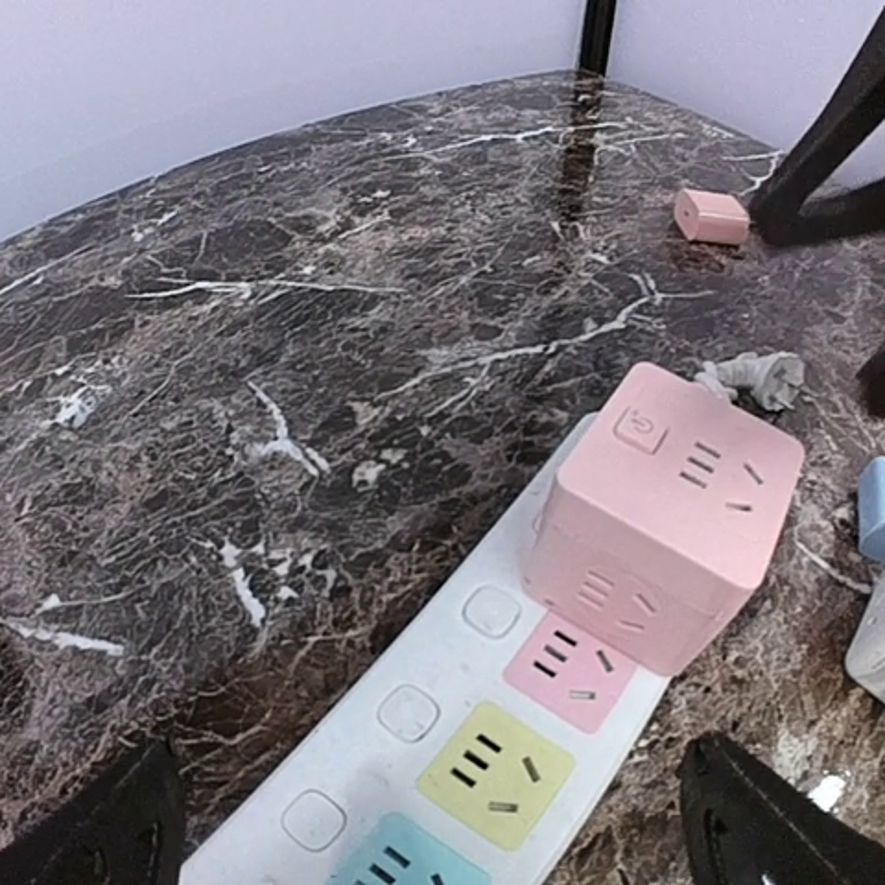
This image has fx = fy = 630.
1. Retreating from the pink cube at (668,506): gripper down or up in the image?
down
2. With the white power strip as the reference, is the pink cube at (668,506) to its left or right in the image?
right
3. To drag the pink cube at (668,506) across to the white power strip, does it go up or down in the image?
down
